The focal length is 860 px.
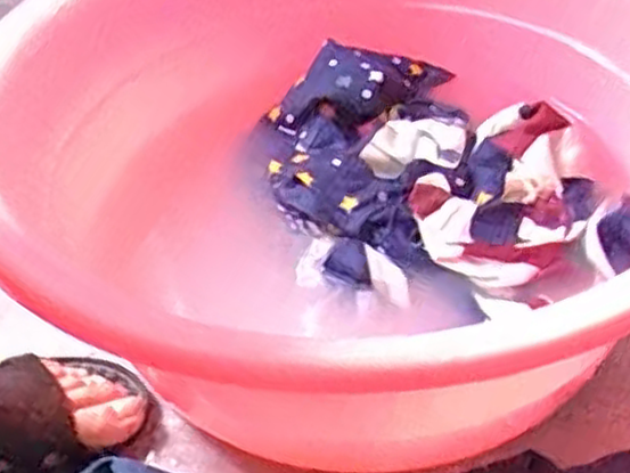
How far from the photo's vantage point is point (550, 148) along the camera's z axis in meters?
0.612

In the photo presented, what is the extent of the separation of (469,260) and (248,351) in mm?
237

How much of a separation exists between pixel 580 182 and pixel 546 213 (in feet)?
0.158

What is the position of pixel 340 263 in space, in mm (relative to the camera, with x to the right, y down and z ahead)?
(18, 19, 577)

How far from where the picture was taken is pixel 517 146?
0.615m

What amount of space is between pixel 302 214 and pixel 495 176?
0.140 metres

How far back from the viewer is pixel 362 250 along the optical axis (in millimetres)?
574

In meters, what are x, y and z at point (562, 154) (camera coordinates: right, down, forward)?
(0.179, -0.059, 0.611)

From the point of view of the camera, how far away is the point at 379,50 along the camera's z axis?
732 millimetres

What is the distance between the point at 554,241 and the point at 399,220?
104 mm

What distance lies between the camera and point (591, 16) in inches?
25.15

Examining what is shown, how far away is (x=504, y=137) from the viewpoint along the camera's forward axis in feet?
2.039

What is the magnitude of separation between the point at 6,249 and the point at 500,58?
0.426 m

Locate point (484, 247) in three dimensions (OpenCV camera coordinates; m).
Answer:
(0.112, 0.008, 0.557)

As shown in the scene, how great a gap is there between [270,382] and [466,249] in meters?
0.241

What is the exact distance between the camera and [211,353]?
362mm

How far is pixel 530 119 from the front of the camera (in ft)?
2.014

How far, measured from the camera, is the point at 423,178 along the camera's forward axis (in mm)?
595
